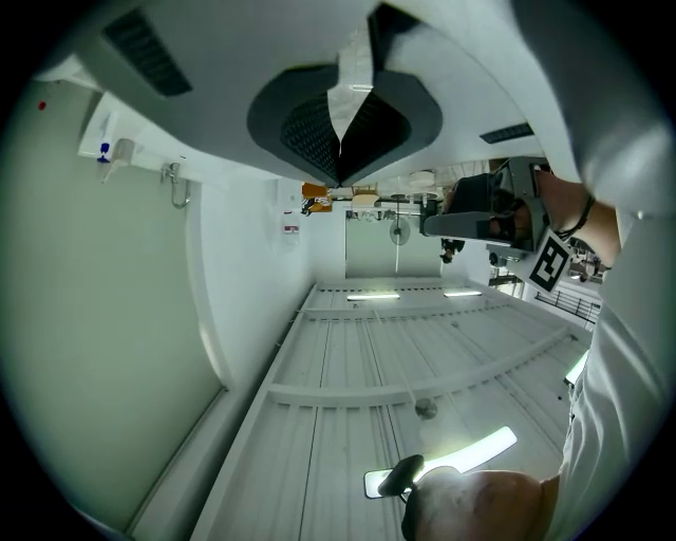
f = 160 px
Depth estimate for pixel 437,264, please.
14.8 feet

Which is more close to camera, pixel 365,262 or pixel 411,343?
pixel 411,343

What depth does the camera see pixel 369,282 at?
15.8 feet

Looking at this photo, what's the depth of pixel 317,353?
7.8 feet

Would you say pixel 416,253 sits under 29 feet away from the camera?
yes

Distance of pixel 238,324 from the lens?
4.4 feet

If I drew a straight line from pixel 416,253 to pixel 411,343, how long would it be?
9.9 feet

